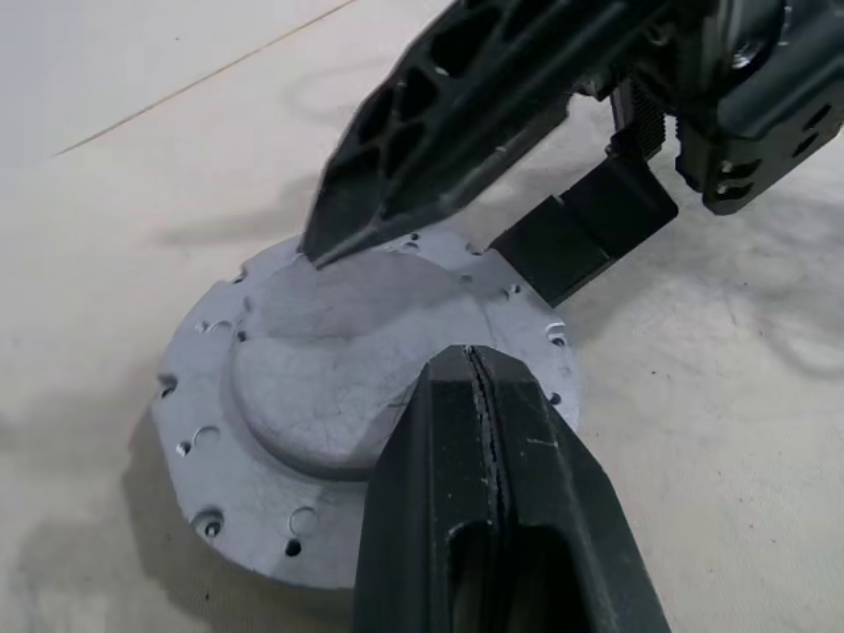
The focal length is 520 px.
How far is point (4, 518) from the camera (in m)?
0.116
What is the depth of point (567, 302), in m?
0.153
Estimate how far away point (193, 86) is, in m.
0.238
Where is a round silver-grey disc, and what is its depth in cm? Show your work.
Location: (294, 363)
Edges: (183, 507), (513, 271)
Size in pixels = √((513 - 183)² + (507 - 271)²) = 406 px
Actual size ≈ 8.6 cm
Depth = focal length × actual size / size in pixels = 520 × 8.6 / 406 = 11.0 cm
